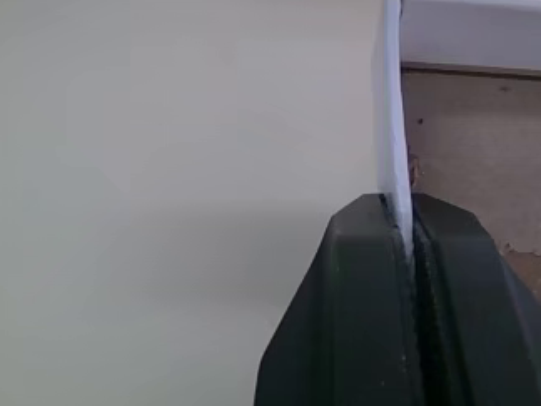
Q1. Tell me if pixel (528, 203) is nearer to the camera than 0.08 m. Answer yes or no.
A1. No

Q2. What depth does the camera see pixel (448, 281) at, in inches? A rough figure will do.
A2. Looks like 3 in.

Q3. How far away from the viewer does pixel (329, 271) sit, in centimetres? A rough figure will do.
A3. Maybe 7 cm.

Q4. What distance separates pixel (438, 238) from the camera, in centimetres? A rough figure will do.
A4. 7 cm.

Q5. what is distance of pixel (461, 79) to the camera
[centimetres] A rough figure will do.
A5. About 11 cm.

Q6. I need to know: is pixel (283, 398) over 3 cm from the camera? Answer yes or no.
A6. Yes

